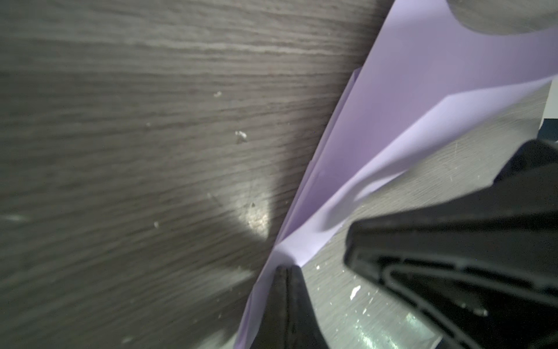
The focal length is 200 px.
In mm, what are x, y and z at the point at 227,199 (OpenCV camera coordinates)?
(-22, 12, 75)

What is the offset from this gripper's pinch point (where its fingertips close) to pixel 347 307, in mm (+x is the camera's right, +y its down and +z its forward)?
(44, 41, 43)

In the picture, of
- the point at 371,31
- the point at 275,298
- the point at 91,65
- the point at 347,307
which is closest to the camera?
the point at 91,65

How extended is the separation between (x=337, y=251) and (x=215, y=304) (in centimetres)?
7.1

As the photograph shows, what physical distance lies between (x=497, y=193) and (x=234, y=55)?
9.8cm

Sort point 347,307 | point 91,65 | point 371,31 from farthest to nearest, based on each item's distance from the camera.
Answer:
point 347,307 → point 371,31 → point 91,65

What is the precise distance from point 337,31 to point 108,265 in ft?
0.38

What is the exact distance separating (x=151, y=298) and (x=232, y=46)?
0.282ft

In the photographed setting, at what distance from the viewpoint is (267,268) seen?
9.0 cm

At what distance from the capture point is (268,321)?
61 mm

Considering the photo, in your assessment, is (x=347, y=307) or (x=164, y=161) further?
(x=347, y=307)

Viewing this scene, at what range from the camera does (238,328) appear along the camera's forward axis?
0.297 ft

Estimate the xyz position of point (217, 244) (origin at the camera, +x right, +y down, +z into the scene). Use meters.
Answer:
(-0.027, 0.028, 0.077)

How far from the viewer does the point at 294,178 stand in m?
0.09

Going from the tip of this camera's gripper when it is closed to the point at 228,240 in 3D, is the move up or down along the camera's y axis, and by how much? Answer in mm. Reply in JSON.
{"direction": "up", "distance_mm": 23}

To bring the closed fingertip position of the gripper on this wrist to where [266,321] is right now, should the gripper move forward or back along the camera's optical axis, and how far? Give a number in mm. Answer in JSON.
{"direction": "back", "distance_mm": 33}

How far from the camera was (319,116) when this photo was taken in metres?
0.09

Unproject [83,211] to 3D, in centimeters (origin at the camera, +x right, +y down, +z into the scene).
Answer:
(-5.6, 1.2, 5.4)

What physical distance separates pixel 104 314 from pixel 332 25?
128mm

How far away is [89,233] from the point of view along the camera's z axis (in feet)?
0.18

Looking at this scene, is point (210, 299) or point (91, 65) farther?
point (210, 299)

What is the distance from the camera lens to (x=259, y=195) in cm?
8.2

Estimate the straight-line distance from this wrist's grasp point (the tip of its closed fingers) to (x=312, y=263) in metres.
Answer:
0.02

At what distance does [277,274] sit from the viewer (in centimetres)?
8.4

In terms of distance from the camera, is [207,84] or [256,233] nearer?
[207,84]

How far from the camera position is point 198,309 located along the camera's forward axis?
7.8 cm

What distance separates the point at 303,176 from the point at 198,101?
0.05 m
